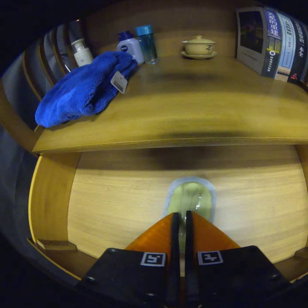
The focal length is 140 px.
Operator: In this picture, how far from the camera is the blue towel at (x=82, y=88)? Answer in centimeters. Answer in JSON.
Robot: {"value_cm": 15.4}
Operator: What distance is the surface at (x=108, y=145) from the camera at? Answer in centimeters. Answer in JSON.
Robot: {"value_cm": 15.5}
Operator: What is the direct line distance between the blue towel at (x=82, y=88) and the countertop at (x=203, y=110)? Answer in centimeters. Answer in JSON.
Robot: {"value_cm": 16.1}
